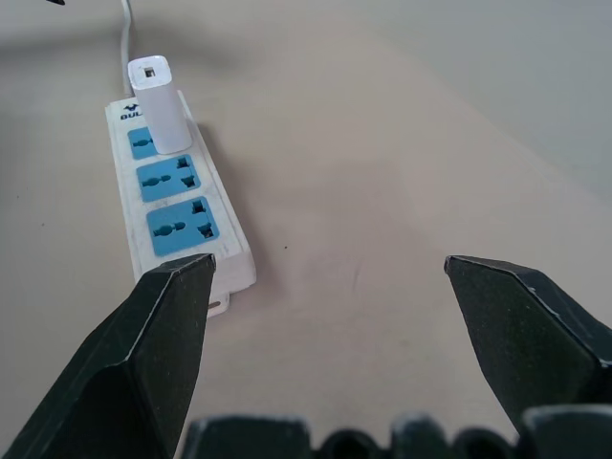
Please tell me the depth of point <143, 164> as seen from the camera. Maybe 232mm.
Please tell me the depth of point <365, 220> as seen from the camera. Maybe 232mm.
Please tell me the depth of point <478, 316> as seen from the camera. Maybe 88mm.
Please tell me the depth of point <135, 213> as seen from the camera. Maybe 206mm.
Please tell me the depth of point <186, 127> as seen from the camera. Maybe 240mm.
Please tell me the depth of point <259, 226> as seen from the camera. Maybe 230mm.
